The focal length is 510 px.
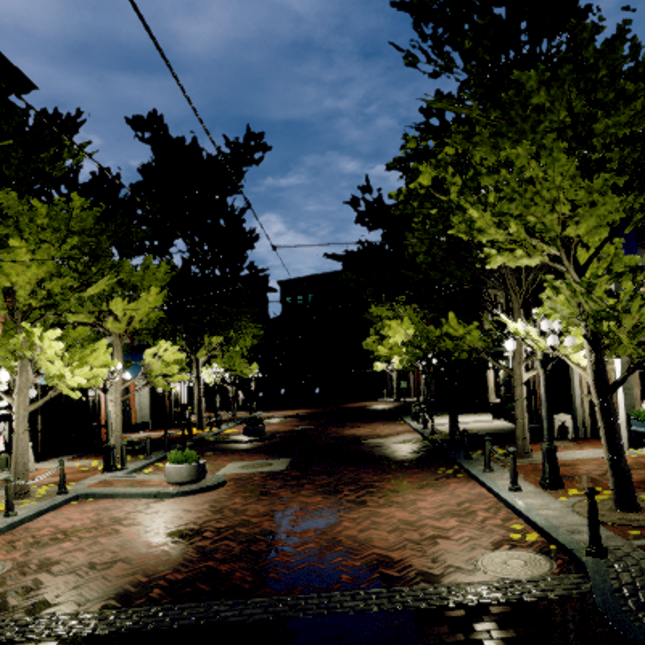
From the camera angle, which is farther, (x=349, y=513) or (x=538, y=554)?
(x=349, y=513)

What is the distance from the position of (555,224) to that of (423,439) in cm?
1322

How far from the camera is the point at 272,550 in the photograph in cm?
807

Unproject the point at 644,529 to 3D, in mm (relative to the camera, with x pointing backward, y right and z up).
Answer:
(-7161, 4818, -3092)

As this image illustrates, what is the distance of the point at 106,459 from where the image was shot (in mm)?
16364

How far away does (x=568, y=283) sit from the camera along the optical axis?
690 centimetres

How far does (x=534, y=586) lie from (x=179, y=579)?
4.75 meters

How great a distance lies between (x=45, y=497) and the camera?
42.9ft

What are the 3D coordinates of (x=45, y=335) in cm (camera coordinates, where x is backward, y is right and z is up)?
(-1219, -618, -31)

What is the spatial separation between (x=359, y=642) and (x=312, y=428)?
2210cm

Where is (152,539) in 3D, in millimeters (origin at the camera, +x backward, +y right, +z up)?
(-9258, -2992, -3874)

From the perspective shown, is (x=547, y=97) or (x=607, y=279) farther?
(x=607, y=279)

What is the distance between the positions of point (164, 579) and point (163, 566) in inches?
22.3

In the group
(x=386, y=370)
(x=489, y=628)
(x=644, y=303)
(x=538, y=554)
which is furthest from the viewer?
(x=386, y=370)

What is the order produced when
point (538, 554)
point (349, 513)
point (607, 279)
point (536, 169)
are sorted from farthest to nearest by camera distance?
point (349, 513)
point (607, 279)
point (536, 169)
point (538, 554)

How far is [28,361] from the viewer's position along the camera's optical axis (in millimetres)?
13590

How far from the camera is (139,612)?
625 cm

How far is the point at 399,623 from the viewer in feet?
17.4

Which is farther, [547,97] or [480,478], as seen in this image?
[480,478]

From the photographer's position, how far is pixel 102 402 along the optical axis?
2773 centimetres

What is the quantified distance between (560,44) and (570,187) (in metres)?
1.90

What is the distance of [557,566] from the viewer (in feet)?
21.0

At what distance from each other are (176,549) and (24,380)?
290 inches
